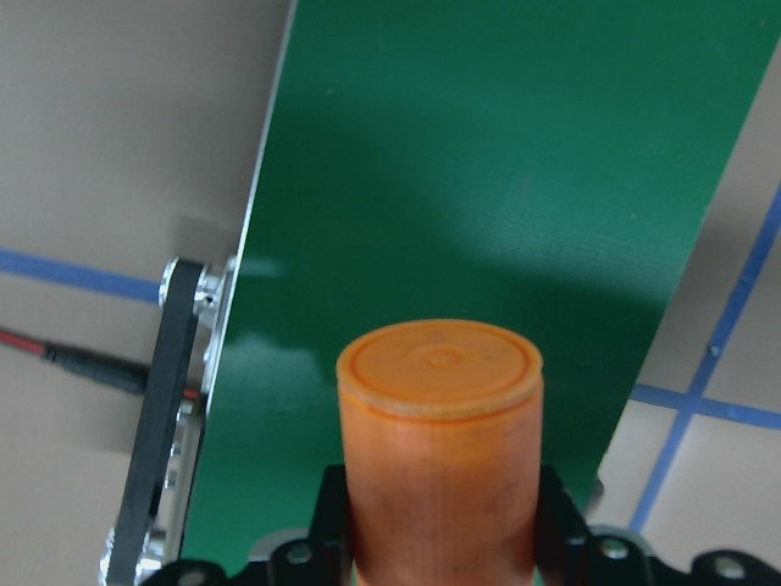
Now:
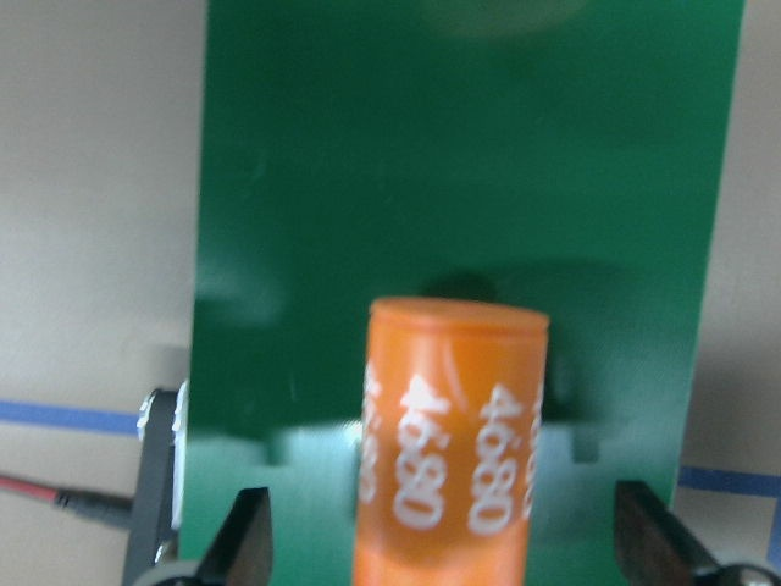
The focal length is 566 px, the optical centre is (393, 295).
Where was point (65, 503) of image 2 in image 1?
[53, 358]
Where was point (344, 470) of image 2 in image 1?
hidden
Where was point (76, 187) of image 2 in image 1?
[91, 27]
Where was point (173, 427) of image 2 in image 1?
[196, 298]
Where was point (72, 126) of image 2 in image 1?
out of view
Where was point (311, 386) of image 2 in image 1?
[357, 280]
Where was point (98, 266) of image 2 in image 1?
[108, 120]
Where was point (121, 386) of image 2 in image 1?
[122, 249]
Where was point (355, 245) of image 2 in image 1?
[422, 154]
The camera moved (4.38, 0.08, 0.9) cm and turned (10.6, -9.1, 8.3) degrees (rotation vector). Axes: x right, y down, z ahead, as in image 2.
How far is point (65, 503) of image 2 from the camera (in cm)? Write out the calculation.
Same point in image 1: (53, 358)
Lens distortion: small
With the camera's turn undone = (53, 358) rotated by (-10.6, 9.1, -8.3) degrees = (173, 500)
Parallax in x = 173 − 65 = 108 px
Pixels from centre = 173 − 393 = -220 px
Depth = (focal length × move right − pixels from centre × move ahead) ÷ parallax = (566 × 4.38 − (-220) × 0.9) ÷ 108 = (2479.08 − (-198)) ÷ 108 = 2677.08 ÷ 108 = 24.8 cm
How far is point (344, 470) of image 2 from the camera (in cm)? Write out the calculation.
Same point in image 1: hidden, so can't triangulate
Depth by eye ≈ 17.3 cm
